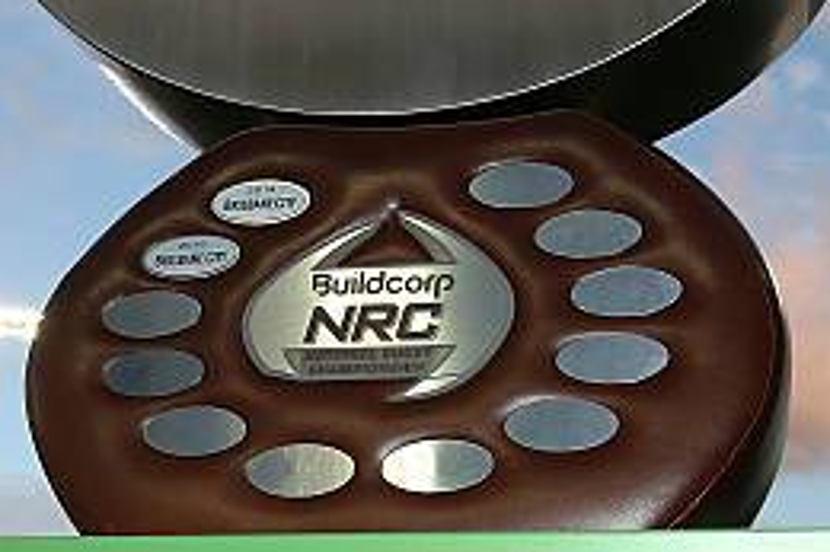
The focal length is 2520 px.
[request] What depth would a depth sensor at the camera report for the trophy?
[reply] It's about 1.4 meters away.
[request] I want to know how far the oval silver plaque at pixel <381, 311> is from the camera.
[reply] Depth: 1.4 meters.
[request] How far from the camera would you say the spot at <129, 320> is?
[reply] Depth: 1.4 meters.
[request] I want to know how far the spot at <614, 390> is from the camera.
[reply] Its depth is about 1.3 meters.
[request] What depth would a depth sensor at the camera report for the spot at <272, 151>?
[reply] I'd say 1.5 meters.
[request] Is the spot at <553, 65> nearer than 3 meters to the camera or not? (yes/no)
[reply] Yes.
